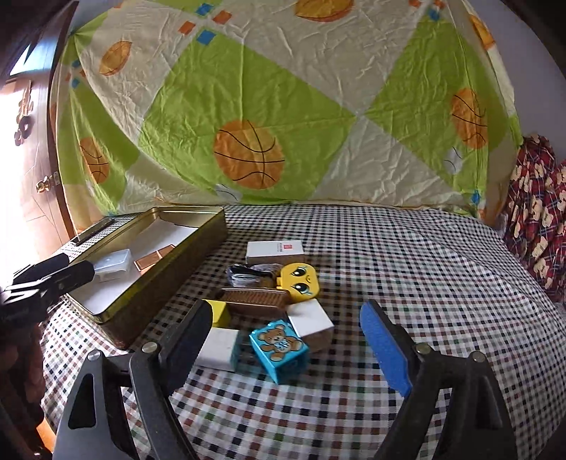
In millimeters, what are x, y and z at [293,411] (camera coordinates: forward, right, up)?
(127, 6, -125)

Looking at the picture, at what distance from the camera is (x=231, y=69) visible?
0.336 metres

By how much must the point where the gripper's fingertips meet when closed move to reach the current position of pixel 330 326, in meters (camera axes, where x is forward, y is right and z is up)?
(0.036, 0.036, -0.031)

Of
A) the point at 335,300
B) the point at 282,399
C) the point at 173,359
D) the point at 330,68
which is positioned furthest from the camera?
the point at 330,68

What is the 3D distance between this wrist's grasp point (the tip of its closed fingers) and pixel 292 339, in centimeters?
4.7

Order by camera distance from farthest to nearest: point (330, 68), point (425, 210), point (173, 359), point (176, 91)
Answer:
point (425, 210)
point (176, 91)
point (330, 68)
point (173, 359)

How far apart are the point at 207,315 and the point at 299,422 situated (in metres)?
0.108

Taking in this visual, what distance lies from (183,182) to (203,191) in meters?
0.062

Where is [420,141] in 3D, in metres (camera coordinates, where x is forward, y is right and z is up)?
(0.373, 0.295, 0.226)

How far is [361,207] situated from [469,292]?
1.007 feet

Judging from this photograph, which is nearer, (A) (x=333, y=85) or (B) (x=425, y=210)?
(A) (x=333, y=85)

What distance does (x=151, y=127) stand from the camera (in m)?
0.396

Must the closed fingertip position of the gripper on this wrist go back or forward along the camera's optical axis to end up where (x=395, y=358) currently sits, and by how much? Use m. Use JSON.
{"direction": "back", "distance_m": 0.061}

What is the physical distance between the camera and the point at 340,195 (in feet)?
1.527

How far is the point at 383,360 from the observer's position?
0.253 ft

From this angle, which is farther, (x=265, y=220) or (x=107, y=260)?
(x=265, y=220)

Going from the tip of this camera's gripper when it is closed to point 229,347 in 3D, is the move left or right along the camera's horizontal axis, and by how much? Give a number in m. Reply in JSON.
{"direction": "left", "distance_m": 0.048}

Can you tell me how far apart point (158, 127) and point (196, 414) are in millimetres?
546

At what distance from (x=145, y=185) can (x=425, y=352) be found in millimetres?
648

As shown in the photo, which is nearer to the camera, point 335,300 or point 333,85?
point 335,300

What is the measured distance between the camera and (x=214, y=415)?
12.1cm

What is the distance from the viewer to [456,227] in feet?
1.164

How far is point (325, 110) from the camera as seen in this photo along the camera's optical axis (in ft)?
1.221

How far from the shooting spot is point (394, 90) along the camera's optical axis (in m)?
0.328

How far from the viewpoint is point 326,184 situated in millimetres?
451

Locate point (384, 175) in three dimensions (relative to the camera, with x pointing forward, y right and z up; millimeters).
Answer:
(424, 216, 149)

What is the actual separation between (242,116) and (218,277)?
0.325 metres
